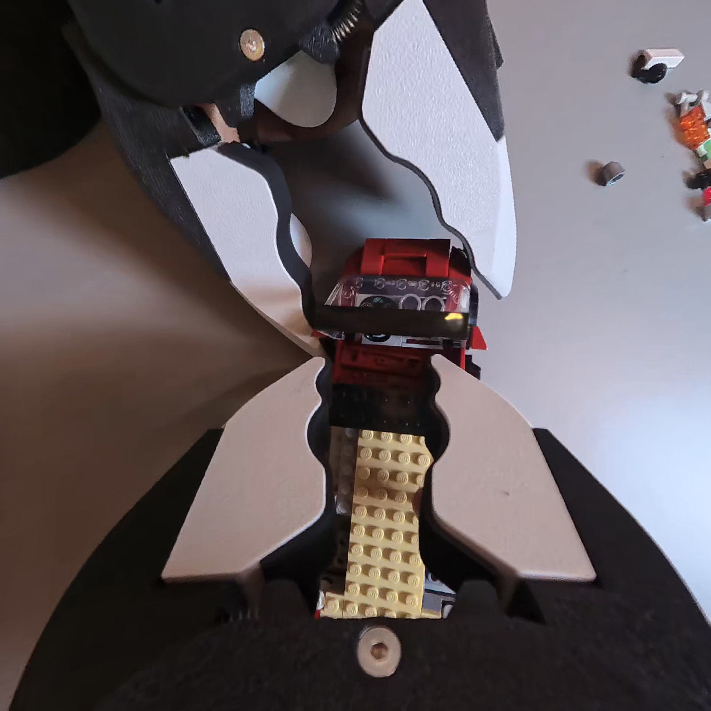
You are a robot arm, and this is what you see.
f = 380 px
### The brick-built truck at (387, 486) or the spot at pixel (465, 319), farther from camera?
brick-built truck at (387, 486)

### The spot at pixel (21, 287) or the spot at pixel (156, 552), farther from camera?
spot at pixel (21, 287)

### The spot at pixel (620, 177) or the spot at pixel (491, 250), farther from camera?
spot at pixel (620, 177)

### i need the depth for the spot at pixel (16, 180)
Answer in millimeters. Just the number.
198

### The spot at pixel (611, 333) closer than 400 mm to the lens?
yep

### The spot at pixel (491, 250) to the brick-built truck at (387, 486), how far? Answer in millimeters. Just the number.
96

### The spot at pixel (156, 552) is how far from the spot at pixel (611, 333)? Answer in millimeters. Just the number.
202

